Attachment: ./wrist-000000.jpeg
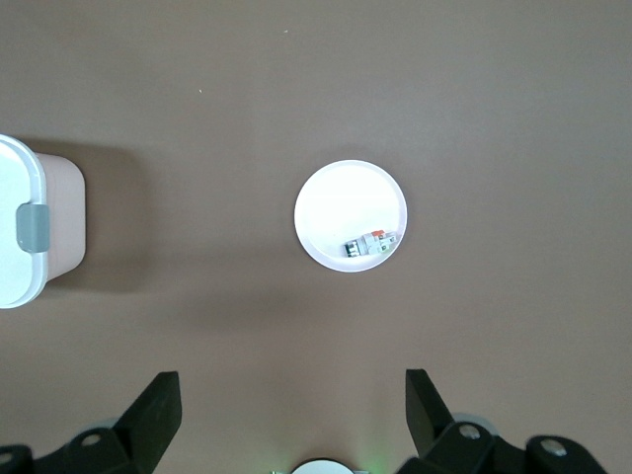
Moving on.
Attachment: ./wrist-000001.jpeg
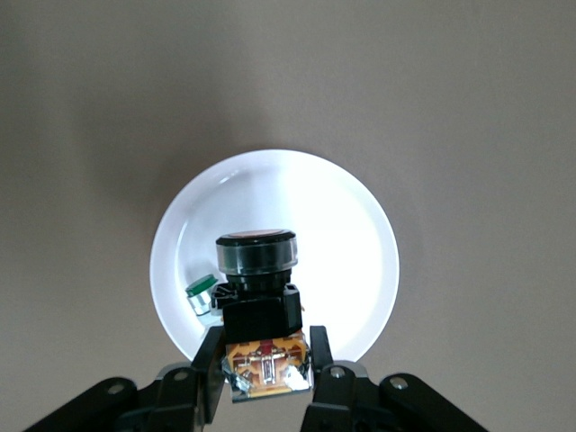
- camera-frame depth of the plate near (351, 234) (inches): 11
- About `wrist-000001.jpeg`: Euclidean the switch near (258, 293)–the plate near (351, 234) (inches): 6
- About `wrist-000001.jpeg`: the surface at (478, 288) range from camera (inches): 11
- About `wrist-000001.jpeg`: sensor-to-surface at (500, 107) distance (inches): 11
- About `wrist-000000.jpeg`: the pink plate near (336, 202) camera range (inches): 25
